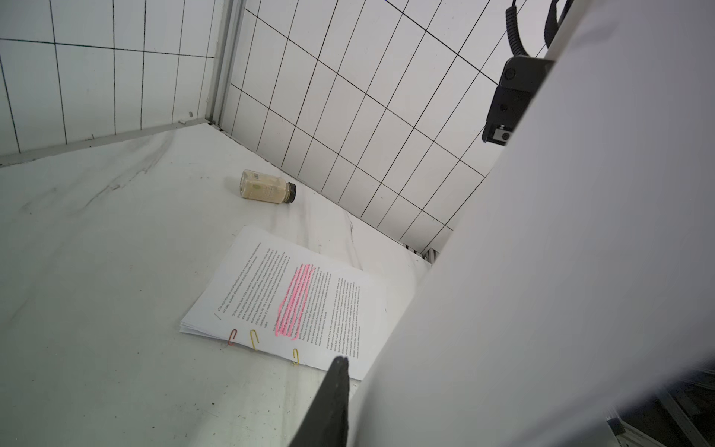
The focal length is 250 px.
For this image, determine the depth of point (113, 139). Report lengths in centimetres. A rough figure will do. 46 cm
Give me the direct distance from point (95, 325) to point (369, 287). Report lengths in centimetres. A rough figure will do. 39 cm
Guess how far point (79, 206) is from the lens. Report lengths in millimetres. 343 mm
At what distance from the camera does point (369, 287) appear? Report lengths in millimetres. 524 mm
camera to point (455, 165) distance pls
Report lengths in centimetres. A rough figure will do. 63 cm
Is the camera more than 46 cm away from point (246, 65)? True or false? True
